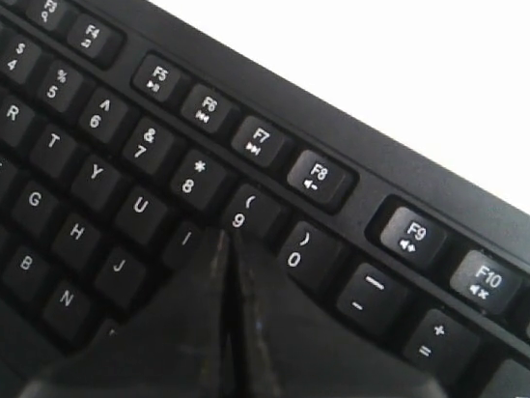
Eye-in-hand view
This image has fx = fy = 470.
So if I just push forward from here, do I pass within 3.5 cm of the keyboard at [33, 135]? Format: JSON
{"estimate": false}

